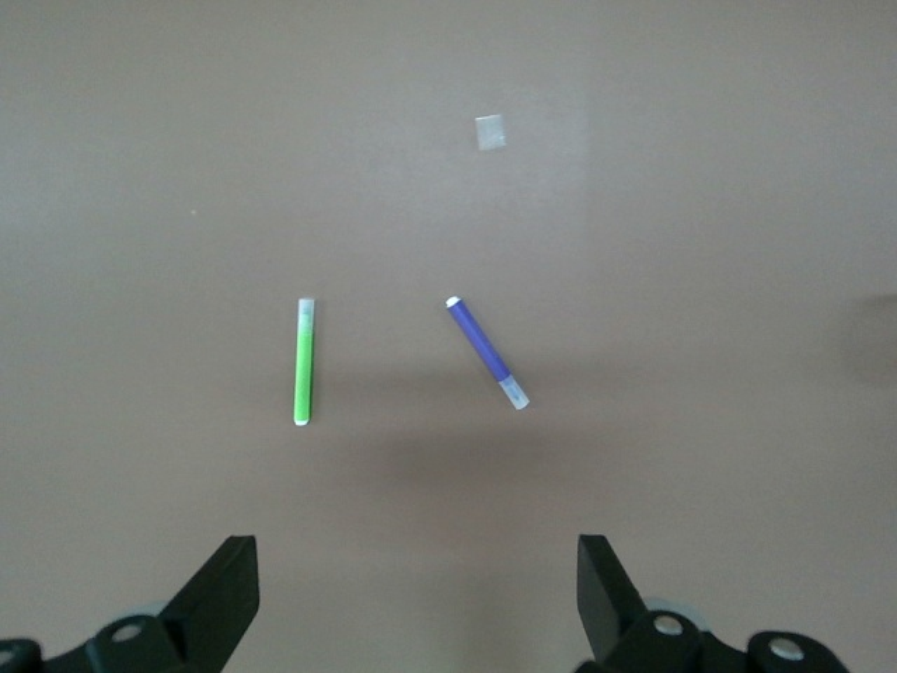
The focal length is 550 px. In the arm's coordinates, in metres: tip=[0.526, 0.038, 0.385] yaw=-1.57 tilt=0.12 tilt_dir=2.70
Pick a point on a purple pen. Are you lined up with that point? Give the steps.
Purple pen: at (489, 352)
Spot straight below the gripper: (462, 328)
Gap right in the picture ≈ 0.026 m
Gap up in the picture ≈ -0.024 m
Picture right, in the arm's axes = (cos(yaw), sin(yaw)) = (cos(-1.57), sin(-1.57)) = (0.001, -1.000)
Picture up, in the arm's axes = (-sin(yaw), cos(yaw)) = (1.000, 0.001)
Move = gap right * picture right + gap up * picture up = 0.026 * (0.001, -1.000) + (-0.024) * (1.000, 0.001) = (-0.024, -0.026) m
New position = tip + move = (0.526, 0.038) + (-0.024, -0.026) = (0.502, 0.012) m
Length of the move = sqrt((-0.024)^2 + (-0.026)^2) = 0.035 m
Lined up (within 0.02 m)? 0.035 >= 0.02, so no
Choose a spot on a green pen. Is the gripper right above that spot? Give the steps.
Green pen: at (302, 362)
Spot straight below the gripper: (462, 328)
Gap right in the picture ≈ -0.166 m
Gap up in the picture ≈ -0.034 m
Picture right, in the arm's axes = (cos(yaw), sin(yaw)) = (cos(-1.57), sin(-1.57)) = (0.001, -1.000)
Picture up, in the arm's axes = (-sin(yaw), cos(yaw)) = (1.000, 0.001)
Move = gap right * picture right + gap up * picture up = -0.166 * (0.001, -1.000) + (-0.034) * (1.000, 0.001) = (-0.034, 0.166) m
New position = tip + move = (0.526, 0.038) + (-0.034, 0.166) = (0.492, 0.204) m
Length of the move = sqrt((-0.034)^2 + 0.166^2) = 0.169 m
Lined up (within 0.02 m)? 0.169 >= 0.02, so no
